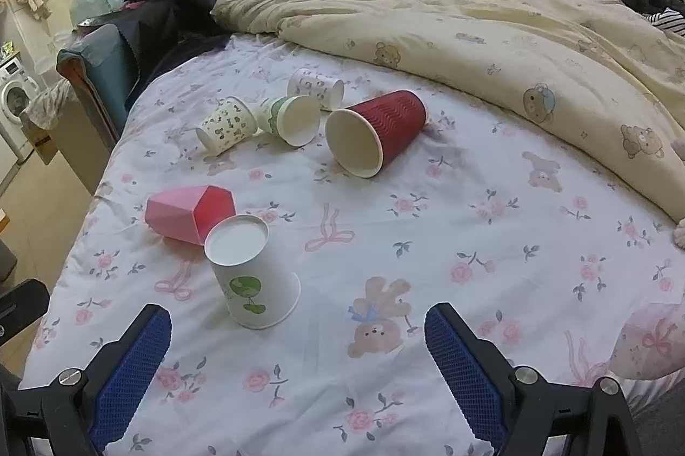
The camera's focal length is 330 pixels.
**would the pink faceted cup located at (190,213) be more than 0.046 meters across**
Yes.

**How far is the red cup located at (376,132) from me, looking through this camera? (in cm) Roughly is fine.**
About 34 centimeters.

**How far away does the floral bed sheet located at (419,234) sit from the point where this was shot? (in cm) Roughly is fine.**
About 32 centimeters.

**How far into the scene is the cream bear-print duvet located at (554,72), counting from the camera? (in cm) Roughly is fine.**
About 33 centimeters.

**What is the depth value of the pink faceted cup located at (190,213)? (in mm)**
About 313 millimeters.

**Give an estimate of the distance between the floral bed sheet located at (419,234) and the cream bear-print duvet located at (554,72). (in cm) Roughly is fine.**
About 33 centimeters.

